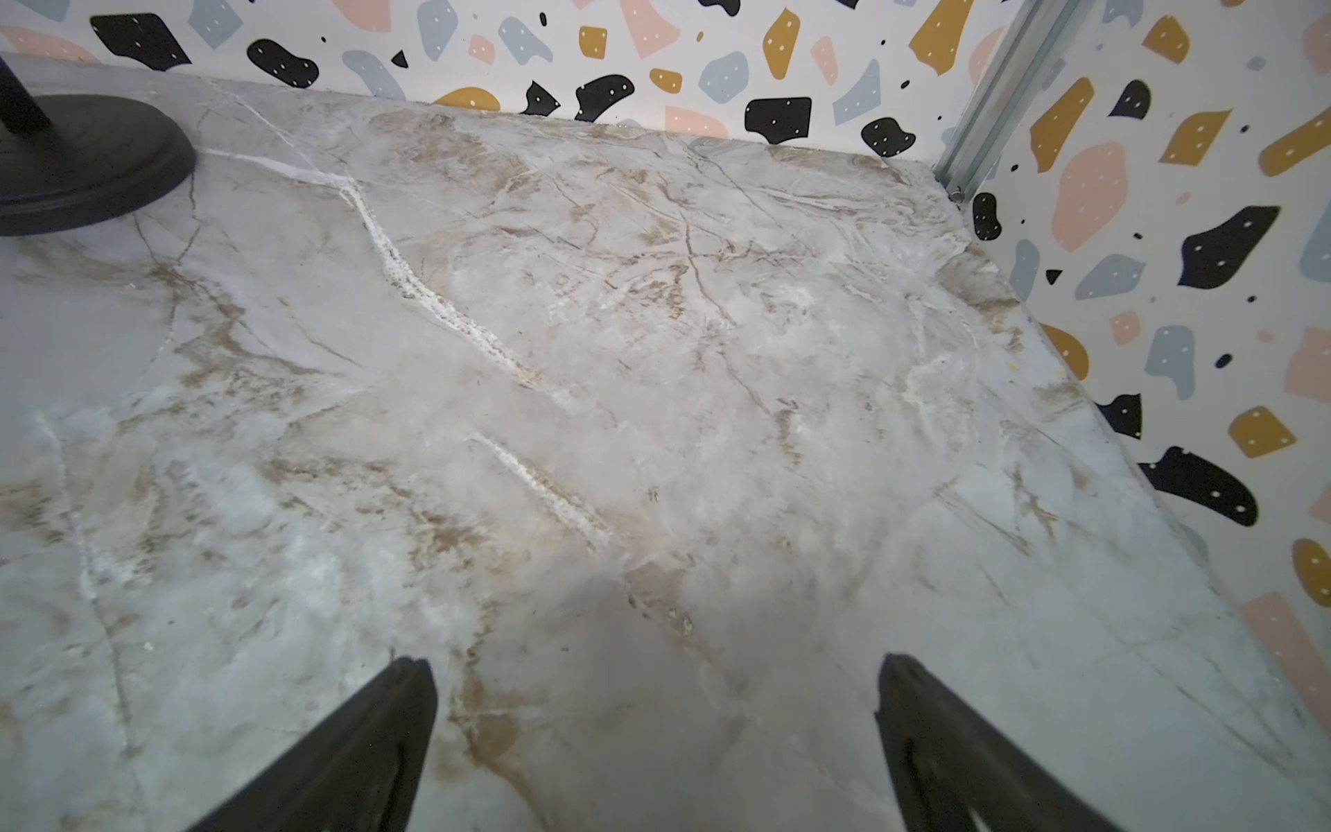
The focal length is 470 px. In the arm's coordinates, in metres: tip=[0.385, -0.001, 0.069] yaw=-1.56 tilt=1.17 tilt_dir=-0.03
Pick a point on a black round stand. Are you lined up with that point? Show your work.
Black round stand: at (122, 151)
Going straight down, the gripper lands at: (639, 729)
Error right in the picture ≈ -0.283 m
Error up in the picture ≈ 0.230 m
Picture right, in the arm's axes = (cos(yaw), sin(yaw)) = (cos(-1.56), sin(-1.56)) = (0.011, -1.000)
Picture up, in the arm's axes = (-sin(yaw), cos(yaw)) = (1.000, 0.011)
Move = error right × picture right + error up × picture up = -0.283 × (0.011, -1.000) + 0.230 × (1.000, 0.011) = (0.227, 0.286) m
Goal = tip + move = (0.385, -0.001) + (0.227, 0.286) = (0.612, 0.285) m
Distance to move = √(0.227² + 0.286²) = 0.365 m
Lined up (within 0.02 m)? 0.365 ≥ 0.02, so no
